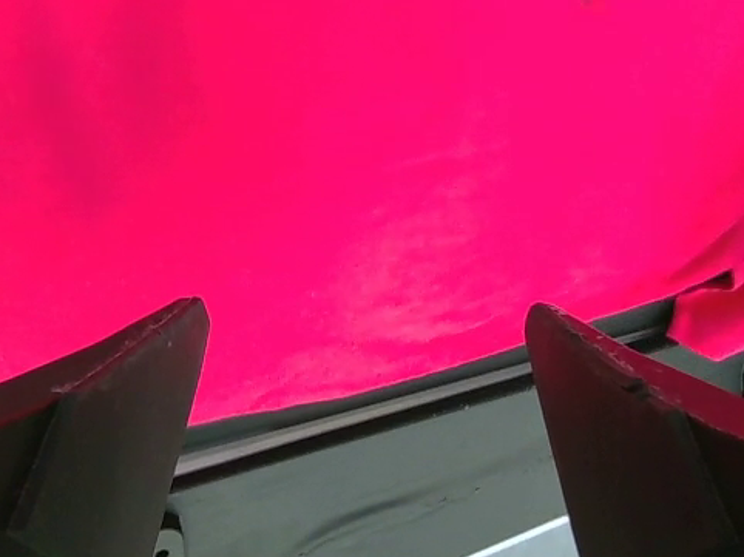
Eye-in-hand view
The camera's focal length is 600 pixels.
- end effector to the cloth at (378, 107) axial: 4 inches
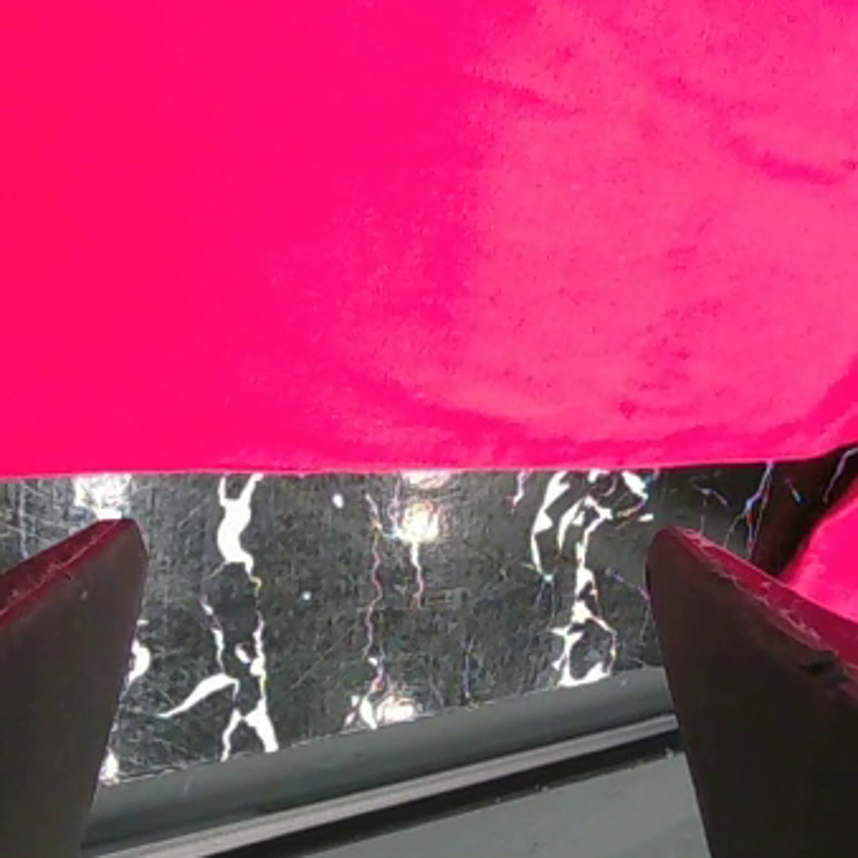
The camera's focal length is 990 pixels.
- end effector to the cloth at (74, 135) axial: 4 inches
